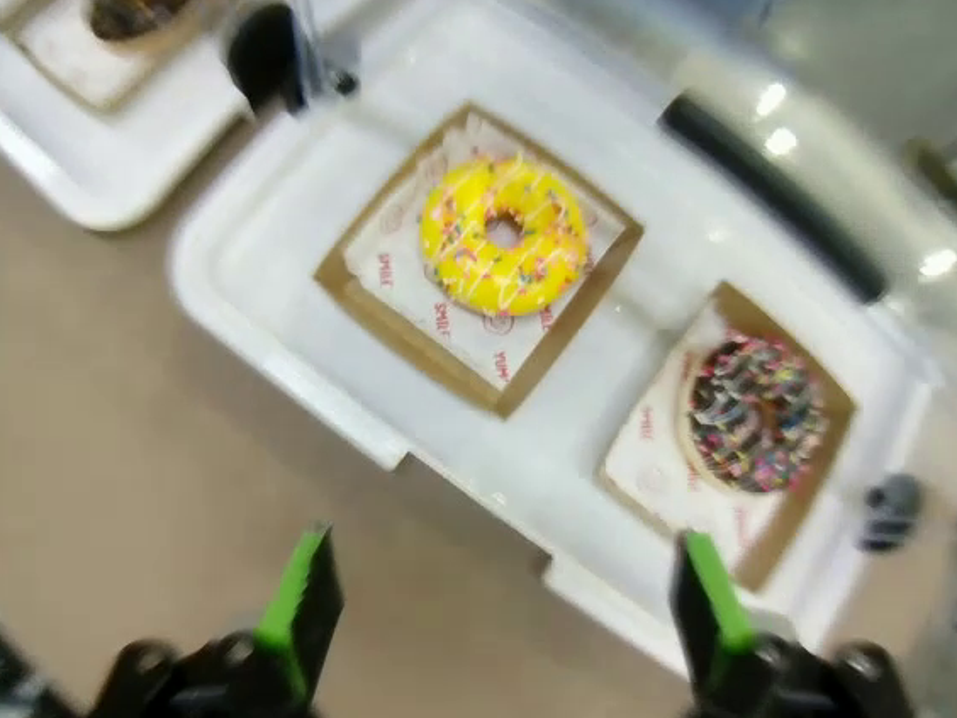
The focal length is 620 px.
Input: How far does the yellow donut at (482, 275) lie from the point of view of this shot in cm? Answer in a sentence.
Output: The yellow donut at (482, 275) has a depth from the camera of 32.0cm.
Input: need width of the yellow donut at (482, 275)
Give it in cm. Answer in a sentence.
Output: Width-wise, the yellow donut at (482, 275) comes in at 9.2cm.
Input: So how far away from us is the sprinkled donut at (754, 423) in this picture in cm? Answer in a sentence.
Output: In this image, the depth of the sprinkled donut at (754, 423) is roughly 32.3cm.
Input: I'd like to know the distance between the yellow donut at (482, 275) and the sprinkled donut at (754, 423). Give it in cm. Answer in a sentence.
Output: A straight line from the yellow donut at (482, 275) to the sprinkled donut at (754, 423) would be 17.3cm long.
